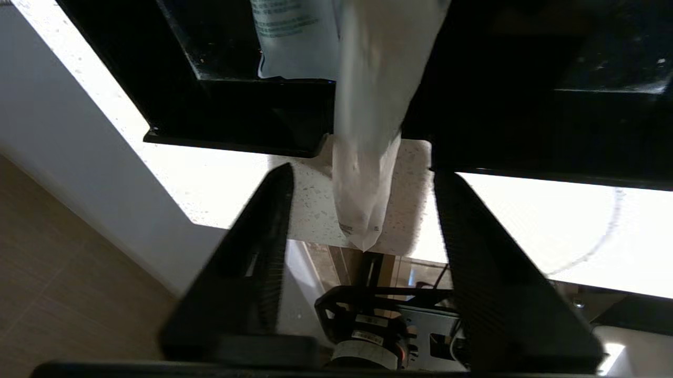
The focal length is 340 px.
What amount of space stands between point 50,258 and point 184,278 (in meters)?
0.518

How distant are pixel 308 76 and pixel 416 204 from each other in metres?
0.119

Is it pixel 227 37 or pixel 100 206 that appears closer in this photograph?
pixel 227 37

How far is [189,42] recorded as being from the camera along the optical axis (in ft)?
0.514

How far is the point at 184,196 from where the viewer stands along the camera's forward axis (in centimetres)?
29.9

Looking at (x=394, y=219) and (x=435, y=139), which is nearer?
(x=435, y=139)

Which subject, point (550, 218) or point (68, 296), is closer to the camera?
point (550, 218)

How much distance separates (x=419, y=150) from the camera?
0.188 m

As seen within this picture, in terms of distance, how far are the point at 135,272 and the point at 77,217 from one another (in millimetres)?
338

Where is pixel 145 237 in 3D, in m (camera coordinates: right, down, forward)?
(-0.738, 0.163, 1.300)

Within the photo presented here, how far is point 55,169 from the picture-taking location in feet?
3.044

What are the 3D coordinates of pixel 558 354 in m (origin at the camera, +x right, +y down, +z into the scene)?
(0.043, 0.031, 0.065)

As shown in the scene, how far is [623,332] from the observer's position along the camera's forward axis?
0.340 meters

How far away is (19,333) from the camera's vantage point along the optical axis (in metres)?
1.076

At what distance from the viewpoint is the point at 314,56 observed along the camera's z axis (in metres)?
0.132

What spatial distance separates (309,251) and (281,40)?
2.664ft

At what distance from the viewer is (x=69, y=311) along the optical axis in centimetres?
119.5
